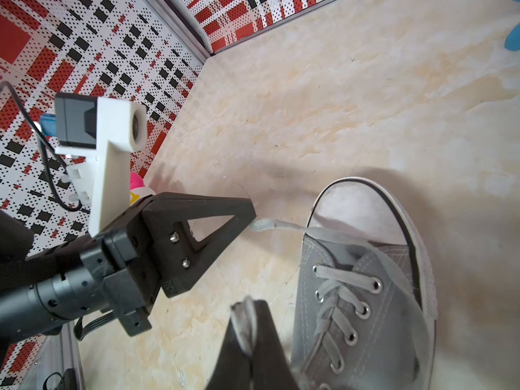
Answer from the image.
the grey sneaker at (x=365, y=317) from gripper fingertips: 8.5cm.
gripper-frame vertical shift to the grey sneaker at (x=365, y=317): Down: 3.6cm.
